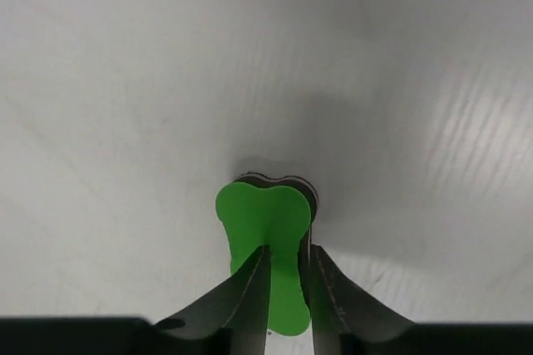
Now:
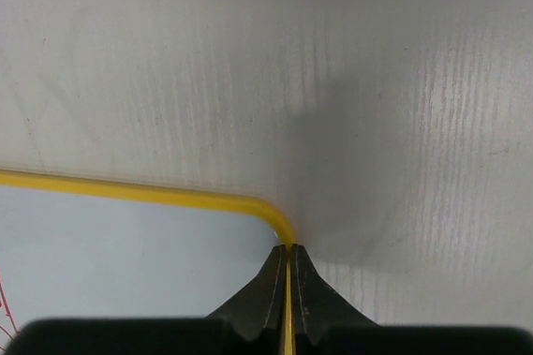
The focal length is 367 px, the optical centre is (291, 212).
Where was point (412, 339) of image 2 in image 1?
on the gripper
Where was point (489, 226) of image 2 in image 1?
out of view
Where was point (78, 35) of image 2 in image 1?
out of view
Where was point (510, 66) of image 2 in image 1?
out of view
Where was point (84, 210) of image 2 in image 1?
out of view
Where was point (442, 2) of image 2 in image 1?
out of view
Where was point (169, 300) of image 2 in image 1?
out of view
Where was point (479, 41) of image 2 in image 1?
out of view
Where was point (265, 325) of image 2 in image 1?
on the gripper
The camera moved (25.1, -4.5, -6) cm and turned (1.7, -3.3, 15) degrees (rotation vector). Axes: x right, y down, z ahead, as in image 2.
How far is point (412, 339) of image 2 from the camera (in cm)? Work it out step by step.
In image 1: it moves with the camera, so can't triangulate
Estimated depth ≈ 3.2 cm
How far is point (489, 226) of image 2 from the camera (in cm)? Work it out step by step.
In image 1: out of view, so can't triangulate
Estimated depth ≈ 13.2 cm
